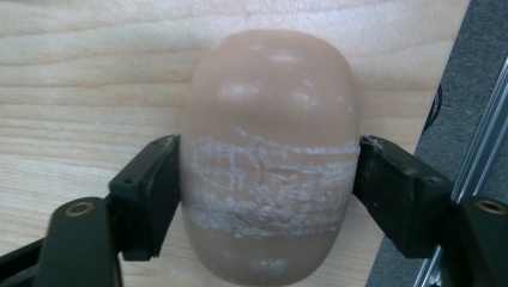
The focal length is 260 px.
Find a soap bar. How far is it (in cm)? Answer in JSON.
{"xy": [270, 162], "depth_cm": 7.4}
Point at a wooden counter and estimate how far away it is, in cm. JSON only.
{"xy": [72, 72], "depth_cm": 9.4}
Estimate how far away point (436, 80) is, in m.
0.094
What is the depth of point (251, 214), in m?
0.077
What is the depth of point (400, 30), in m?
0.089
